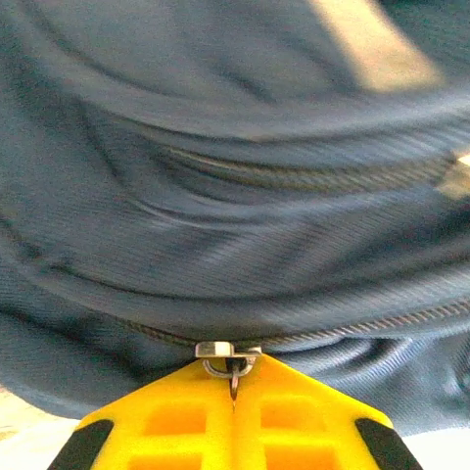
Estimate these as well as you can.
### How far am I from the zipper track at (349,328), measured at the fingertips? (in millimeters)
About 31 millimeters.

